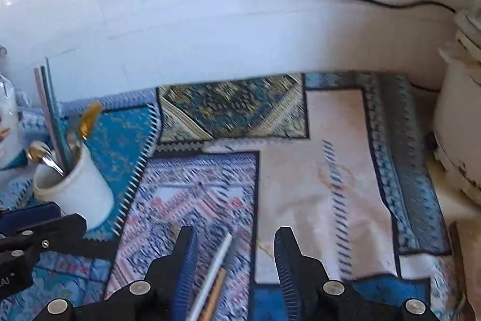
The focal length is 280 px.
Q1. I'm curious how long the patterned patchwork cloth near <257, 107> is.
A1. 0.237 m.

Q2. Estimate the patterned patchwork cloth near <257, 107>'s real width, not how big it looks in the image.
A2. 0.089 m.

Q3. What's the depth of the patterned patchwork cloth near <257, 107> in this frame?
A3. 0.427 m.

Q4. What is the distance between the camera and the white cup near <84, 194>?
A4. 0.308 m.

